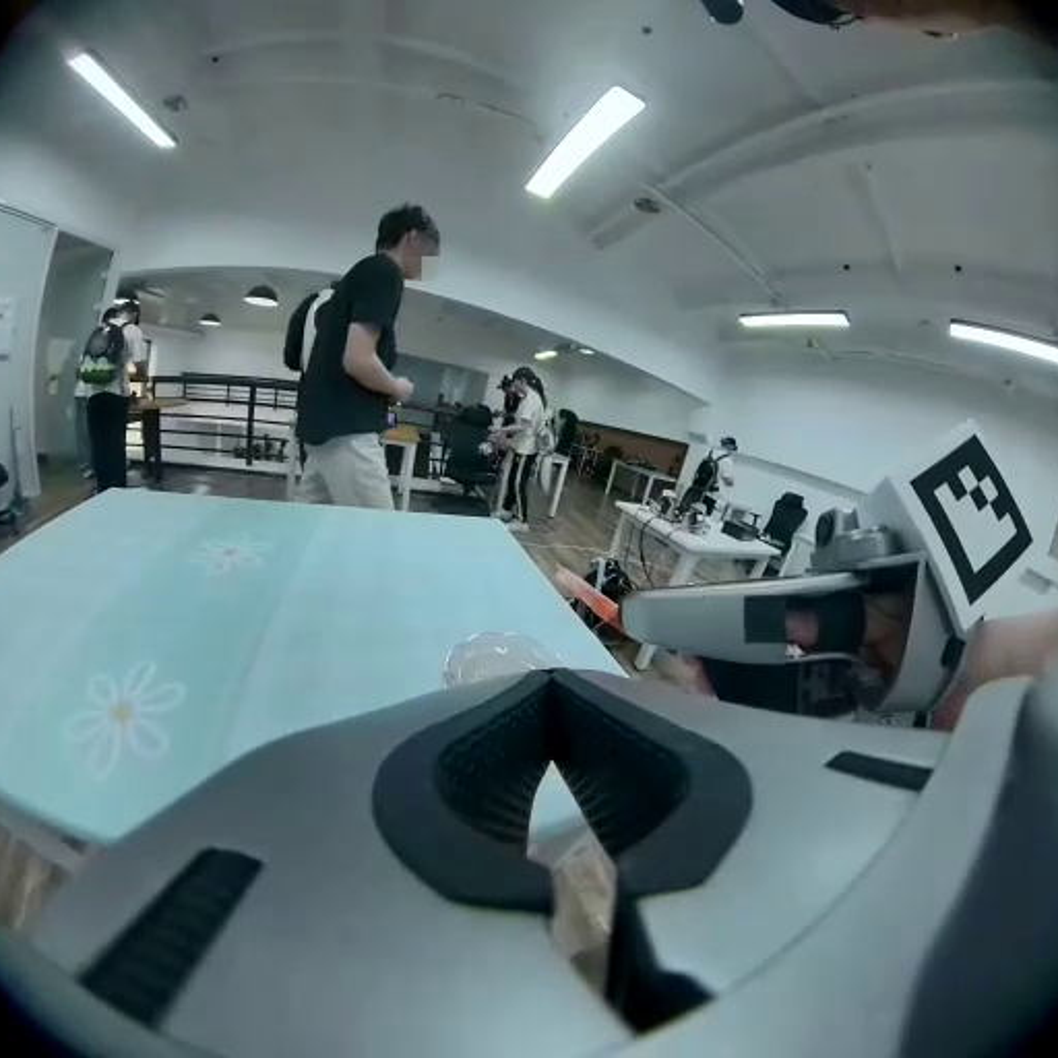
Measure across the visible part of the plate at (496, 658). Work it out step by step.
Real span ≈ 13.5 cm
Edges: (445, 663), (545, 647)
Span in pixels = √((545 − 445)² + (663 − 647)²) = 101 px
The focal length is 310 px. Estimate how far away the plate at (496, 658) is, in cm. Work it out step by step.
Depth = focal length × real span ÷ span in pixels = 310 × 13.5 ÷ 101 = 41.4 cm
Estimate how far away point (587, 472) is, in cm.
546.6
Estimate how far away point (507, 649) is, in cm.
40.4
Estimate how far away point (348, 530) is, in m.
0.620
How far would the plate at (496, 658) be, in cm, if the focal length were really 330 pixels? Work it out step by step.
Depth = focal length × real span ÷ span in pixels = 330 × 13.5 ÷ 101 = 44.1 cm
